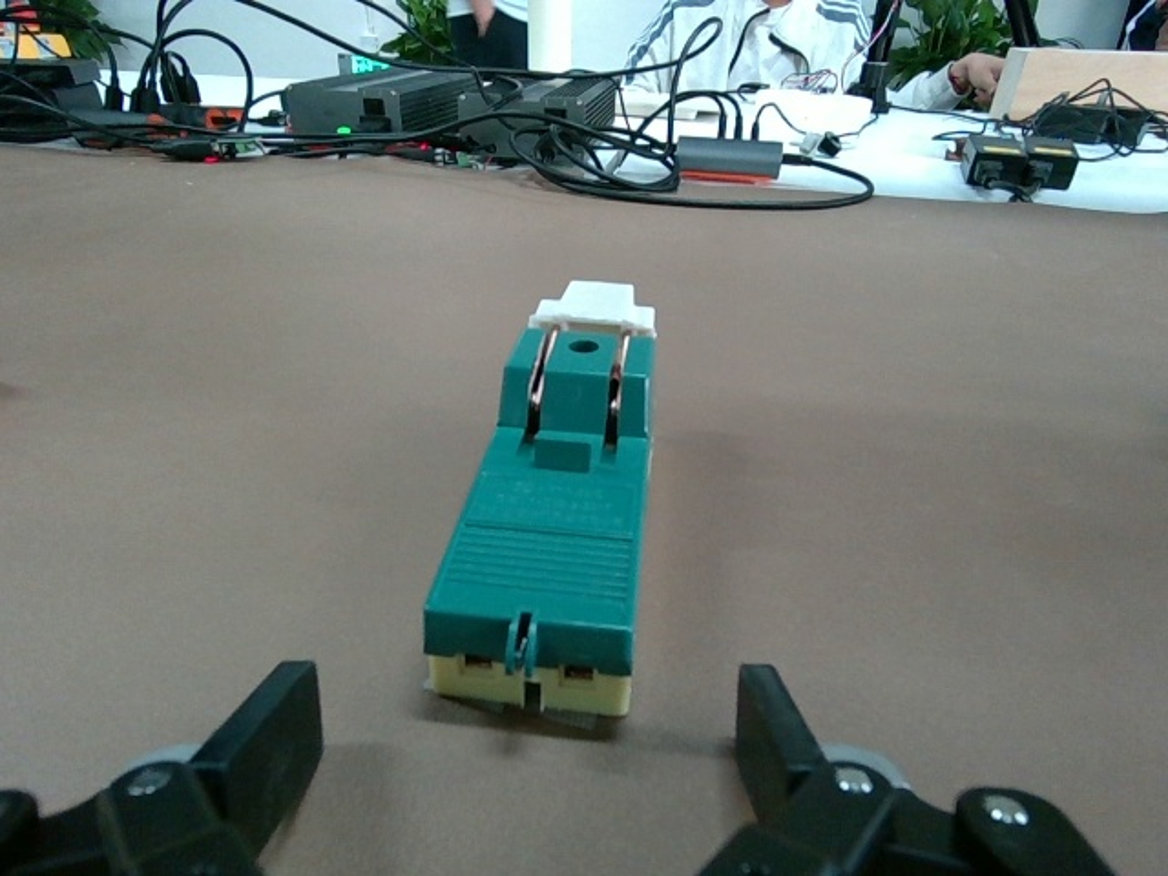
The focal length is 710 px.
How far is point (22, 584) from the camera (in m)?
0.18
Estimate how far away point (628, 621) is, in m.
0.14
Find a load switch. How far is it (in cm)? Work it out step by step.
Pixel: (542, 528)
Opposite edges: (471, 488), (647, 503)
Apparent span = √((647 - 471)² + (503 - 488)²) = 177 px
True span ≈ 4.3 cm
Depth = focal length × true span / apparent span = 710 × 4.3 / 177 = 17.2 cm
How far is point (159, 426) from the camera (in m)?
0.25
